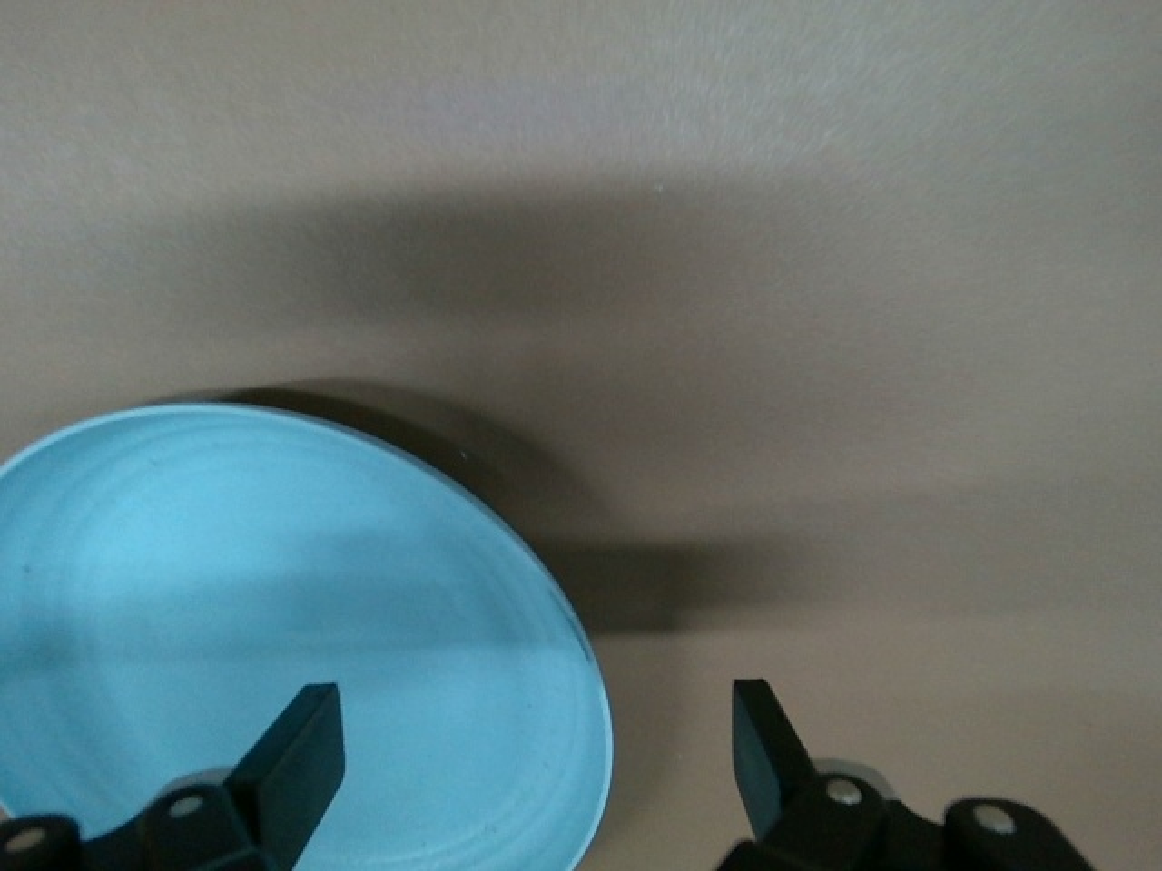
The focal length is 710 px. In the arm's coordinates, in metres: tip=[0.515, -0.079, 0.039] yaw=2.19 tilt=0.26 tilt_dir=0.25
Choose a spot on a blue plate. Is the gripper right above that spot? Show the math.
Blue plate: pixel (207, 561)
Where the gripper would land: (558, 601)
Error right in the picture ≈ -0.109 m
Error up in the picture ≈ 0.004 m
Picture right, in the arm's axes = (cos(yaw), sin(yaw)) = (cos(2.19), sin(2.19)) = (-0.580, 0.814)
Picture up, in the arm's axes = (-sin(yaw), cos(yaw)) = (-0.814, -0.580)
Move = error right * picture right + error up * picture up = -0.109 * (-0.580, 0.814) + 0.004 * (-0.814, -0.580) = (0.060, -0.091) m
Target = tip + move = (0.515, -0.079) + (0.060, -0.091) = (0.575, -0.170) m
Length of the move = sqrt(0.060^2 + (-0.091)^2) = 0.109 m
Lined up (within 0.02 m)? 0.109 >= 0.02, so no
